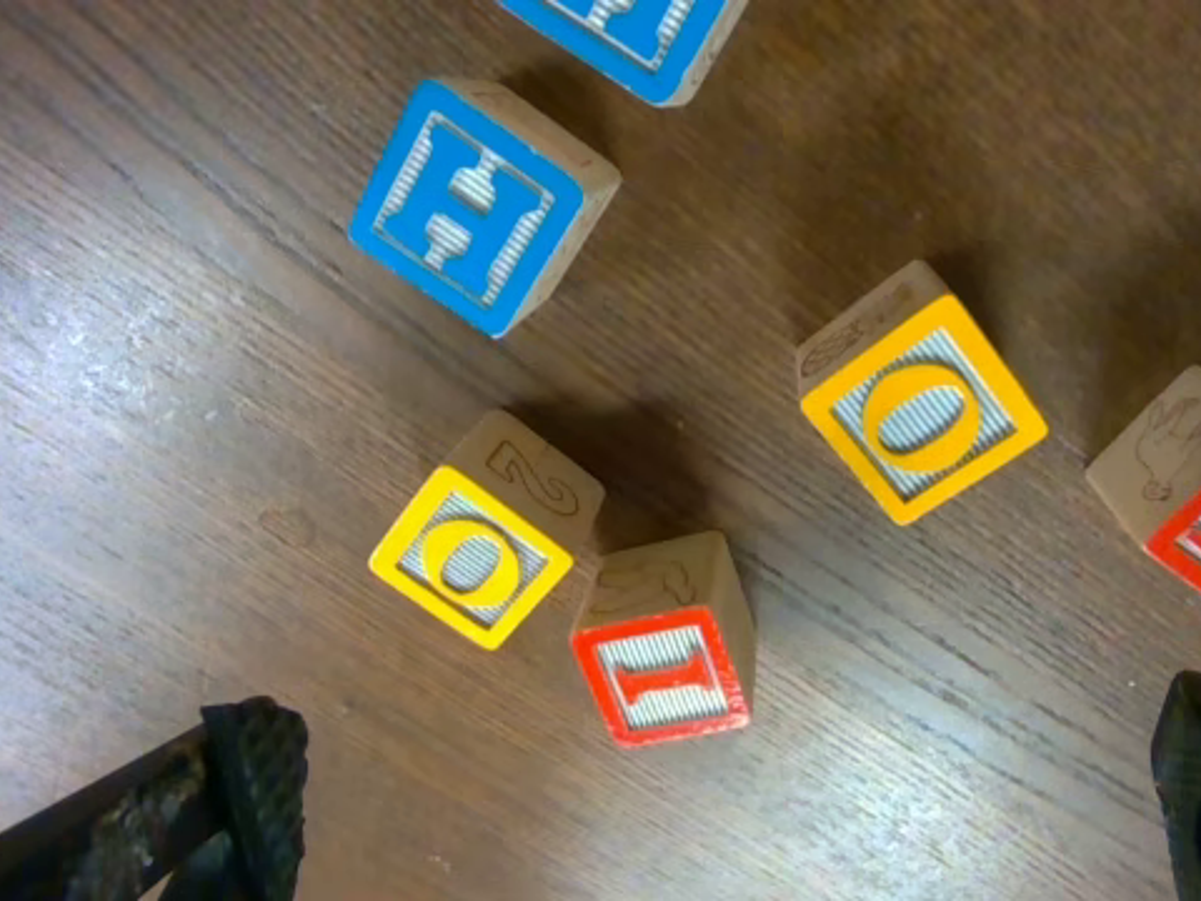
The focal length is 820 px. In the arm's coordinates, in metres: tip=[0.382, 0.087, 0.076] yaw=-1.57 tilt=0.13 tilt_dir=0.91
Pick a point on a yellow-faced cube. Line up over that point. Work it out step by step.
Yellow-faced cube: pixel (917, 404)
Going straight down, the gripper lands at: (741, 466)
Offset right in the picture ≈ 0.030 m
Offset up in the picture ≈ 0.025 m
Picture right, in the arm's axes = (cos(yaw), sin(yaw)) = (cos(-1.57), sin(-1.57)) = (0.001, -1.000)
Picture up, in the arm's axes = (-sin(yaw), cos(yaw)) = (1.000, 0.001)
Move = offset right × picture right + offset up × picture up = 0.030 × (0.001, -1.000) + 0.025 × (1.000, 0.001) = (0.025, -0.030) m
Target = tip + move = (0.382, 0.087) + (0.025, -0.030) = (0.407, 0.057) m
Distance to move = √(0.025² + (-0.030)²) = 0.039 m
Lined up before moving (within 0.02 m)? 0.039 ≥ 0.02, so no
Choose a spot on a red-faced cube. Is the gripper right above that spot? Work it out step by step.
Red-faced cube: pixel (666, 634)
Going straight down, the gripper lands at: (741, 466)
Offset right in the picture ≈ -0.012 m
Offset up in the picture ≈ -0.023 m
Picture right, in the arm's axes = (cos(yaw), sin(yaw)) = (cos(-1.57), sin(-1.57)) = (0.001, -1.000)
Picture up, in the arm's axes = (-sin(yaw), cos(yaw)) = (1.000, 0.001)
Move = offset right × picture right + offset up × picture up = -0.012 × (0.001, -1.000) + (-0.023) × (1.000, 0.001) = (-0.023, 0.012) m
Target = tip + move = (0.382, 0.087) + (-0.023, 0.012) = (0.359, 0.099) m
Distance to move = √((-0.023)² + 0.012²) = 0.026 m
Lined up (within 0.02 m)? 0.026 ≥ 0.02, so no
